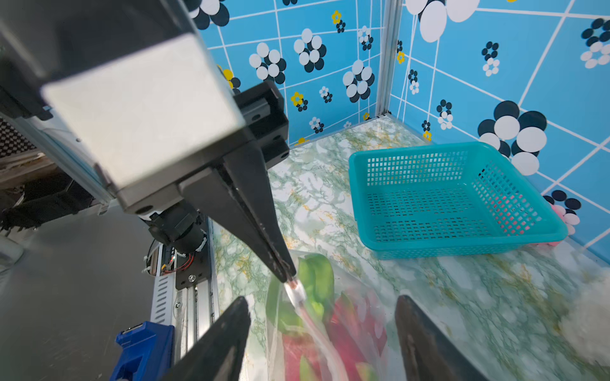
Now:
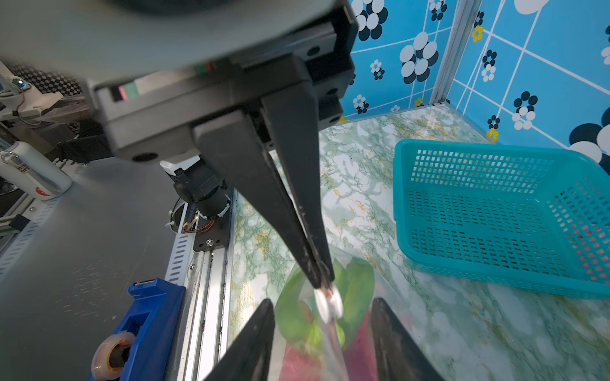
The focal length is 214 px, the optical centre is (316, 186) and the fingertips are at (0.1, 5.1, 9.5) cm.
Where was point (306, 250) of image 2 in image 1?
[270, 254]
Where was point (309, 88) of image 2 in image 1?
[255, 145]
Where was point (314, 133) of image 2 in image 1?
[263, 173]
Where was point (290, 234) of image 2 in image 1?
[256, 245]
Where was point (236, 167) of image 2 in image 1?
[210, 204]
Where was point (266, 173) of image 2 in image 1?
[233, 204]
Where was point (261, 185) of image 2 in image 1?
[231, 214]
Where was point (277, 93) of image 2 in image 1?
[233, 151]
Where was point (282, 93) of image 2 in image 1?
[237, 151]
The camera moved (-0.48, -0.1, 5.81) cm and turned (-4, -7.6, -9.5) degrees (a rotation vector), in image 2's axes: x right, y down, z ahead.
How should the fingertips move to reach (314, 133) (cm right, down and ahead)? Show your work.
In image 1: (263, 173)
Lens distortion: small
Without the rotation = (263, 173) rotated by (4, 7.6, 9.5) degrees = (296, 152)
Shift in y = 152 - 133 = 19 px
Pixels from centre = 152 - 186 = -34 px
Depth = (focal length × move down - pixels from centre × move ahead) / shift = (214 × (-0.1) - (-34) × 5.81) / 19 = (-21.4 - (-197.54)) / 19 = 176.14 / 19 = 9.3 cm
Right of the camera = (x - centre x) × depth / focal length = (314 - 316) × 9.3 / 214 = -0.1 cm
Down from the camera = (y - centre y) × depth / focal length = (133 - 186) × 9.3 / 214 = -2.3 cm
Offset = (right, down, depth) - fingertips = (-0.1, -2.3, 9.3) - (0.1, 5.1, 9.5) = (-0.2, -7.4, -0.2) cm
Would closing now pinch that exact spot? no
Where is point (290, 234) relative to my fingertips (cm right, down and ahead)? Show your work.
In image 1: (256, 245)
Lens distortion: small, but non-square pixels can throw off triangulation
Estimated depth ≈ 9.2 cm
Right of the camera ≈ -1.1 cm
Down from the camera ≈ 1.9 cm
Offset = (right, down, depth) - fingertips = (-1.1, 1.9, 9.2) - (0.1, 5.1, 9.5) = (-1.2, -3.2, -0.3) cm
Would closing now pinch that exact spot? no
